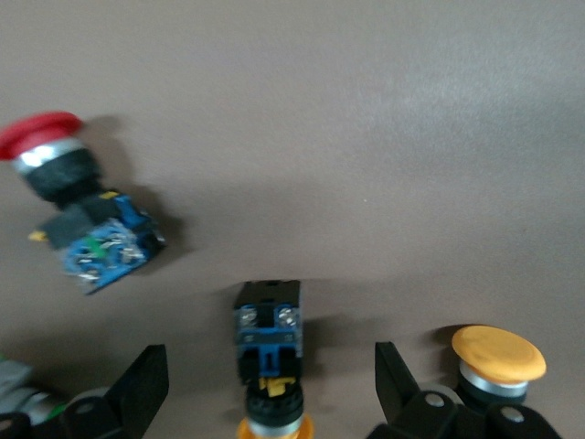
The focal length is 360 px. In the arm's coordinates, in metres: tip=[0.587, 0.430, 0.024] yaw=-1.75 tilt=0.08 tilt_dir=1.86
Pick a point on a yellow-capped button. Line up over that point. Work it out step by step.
Yellow-capped button: pixel (270, 343)
Spot straight below the gripper: (271, 349)
Offset right in the picture ≈ 0.001 m
Offset up in the picture ≈ 0.007 m
Picture right, in the arm's axes = (cos(yaw), sin(yaw)) = (cos(-1.75), sin(-1.75)) = (-0.178, -0.984)
Picture up, in the arm's axes = (-sin(yaw), cos(yaw)) = (0.984, -0.178)
Move = offset right · picture right + offset up · picture up = 0.001 · (-0.178, -0.984) + 0.007 · (0.984, -0.178) = (0.007, -0.002) m
Goal = tip + move = (0.587, 0.430) + (0.007, -0.002) = (0.594, 0.428) m
Distance to move = √(0.007² + (-0.002)²) = 0.007 m
Already lined up (within 0.02 m)? 0.007 < 0.02, so yes
